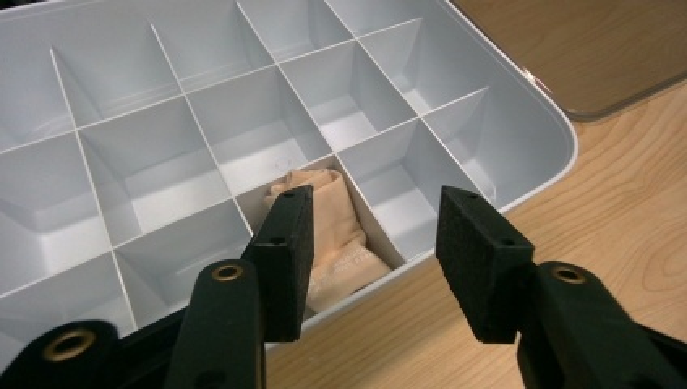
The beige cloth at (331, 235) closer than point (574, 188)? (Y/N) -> Y
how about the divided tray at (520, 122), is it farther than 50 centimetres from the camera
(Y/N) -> N
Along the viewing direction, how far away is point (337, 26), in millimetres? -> Looks like 268 millimetres.
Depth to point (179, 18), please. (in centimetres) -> Roughly 25.0 centimetres.
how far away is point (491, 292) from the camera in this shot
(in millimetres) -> Maybe 73 millimetres.
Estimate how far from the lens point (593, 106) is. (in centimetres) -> 31.4 centimetres or so.
